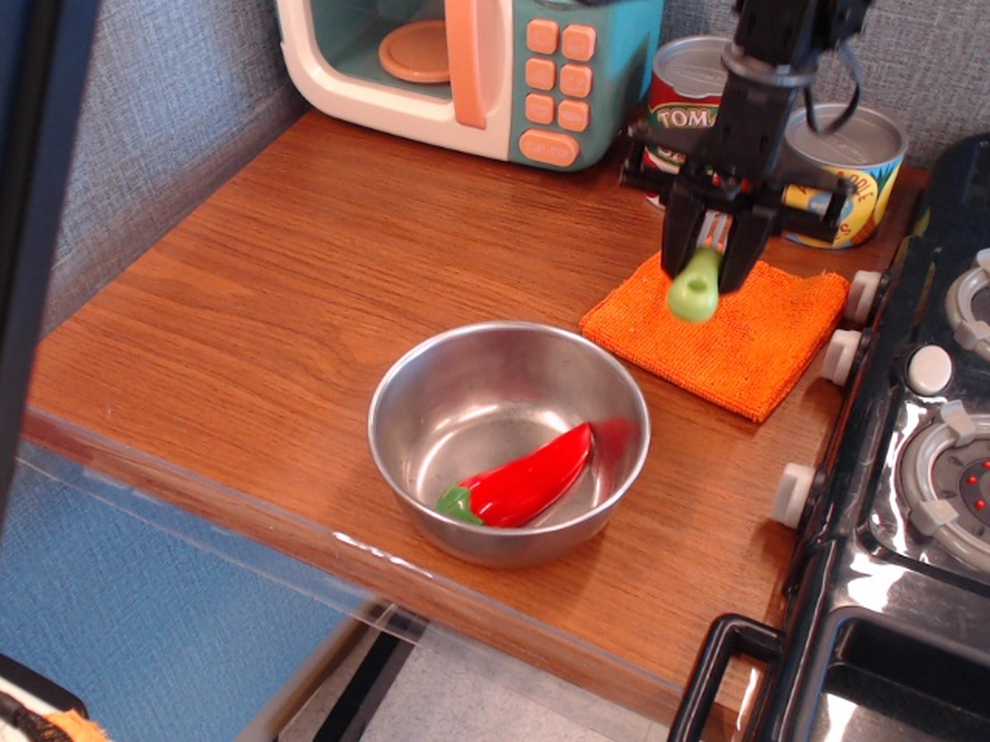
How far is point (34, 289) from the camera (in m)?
0.149
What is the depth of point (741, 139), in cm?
40.7
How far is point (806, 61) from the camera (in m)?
0.387
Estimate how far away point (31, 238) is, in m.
0.145
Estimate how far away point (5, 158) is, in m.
0.136
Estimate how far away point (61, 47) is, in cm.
13.6
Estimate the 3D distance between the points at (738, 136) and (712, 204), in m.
0.040
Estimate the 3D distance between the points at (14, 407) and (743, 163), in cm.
33.4
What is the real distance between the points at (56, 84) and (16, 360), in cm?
4.4
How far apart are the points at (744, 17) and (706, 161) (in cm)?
6.4
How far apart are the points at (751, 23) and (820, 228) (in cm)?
9.8
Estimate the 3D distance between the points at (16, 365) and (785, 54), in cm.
32.2
